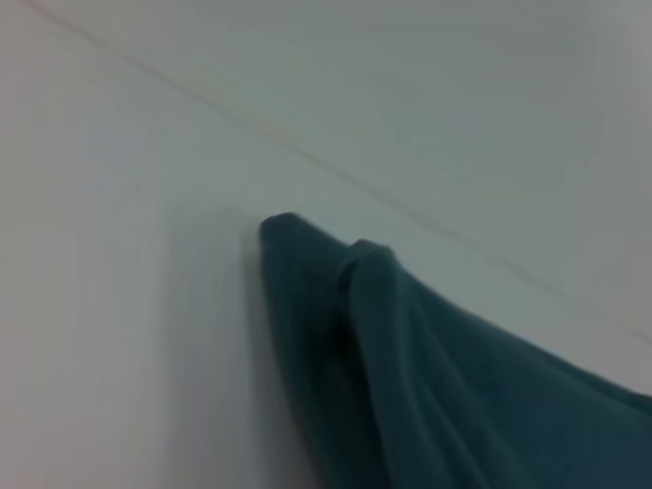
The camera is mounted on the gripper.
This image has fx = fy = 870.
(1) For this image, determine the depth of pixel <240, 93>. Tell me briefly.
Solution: It's 33.0 centimeters away.
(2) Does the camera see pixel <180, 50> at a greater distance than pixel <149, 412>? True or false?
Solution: True.
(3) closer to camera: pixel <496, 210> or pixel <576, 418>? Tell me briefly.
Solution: Going with pixel <576, 418>.
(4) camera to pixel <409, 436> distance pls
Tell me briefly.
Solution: Its depth is about 25.4 centimeters.
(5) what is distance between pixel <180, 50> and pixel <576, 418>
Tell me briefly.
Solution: My estimate is 19.8 centimeters.
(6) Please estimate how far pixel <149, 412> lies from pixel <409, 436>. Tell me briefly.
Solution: Close to 7.9 centimeters.
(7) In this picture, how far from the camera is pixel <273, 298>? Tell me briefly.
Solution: It's about 26.6 centimeters away.
